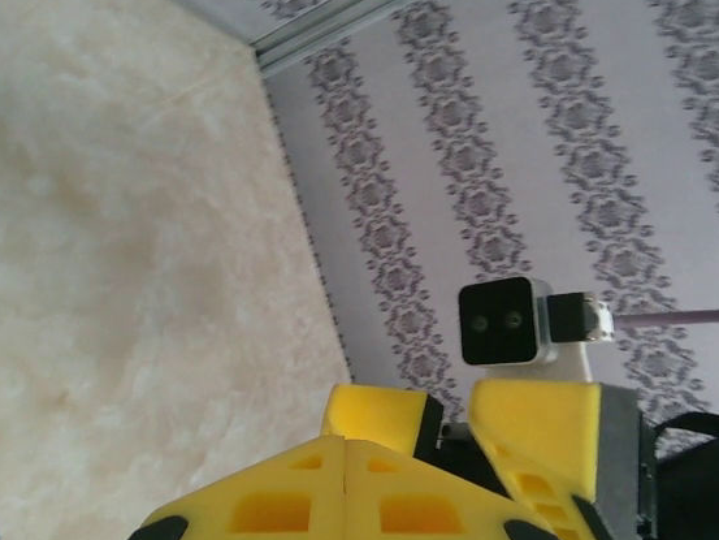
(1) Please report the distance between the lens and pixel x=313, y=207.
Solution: About 28.4 inches
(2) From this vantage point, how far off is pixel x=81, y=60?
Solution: About 14.4 inches
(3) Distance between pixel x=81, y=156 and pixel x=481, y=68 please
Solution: About 19.0 inches
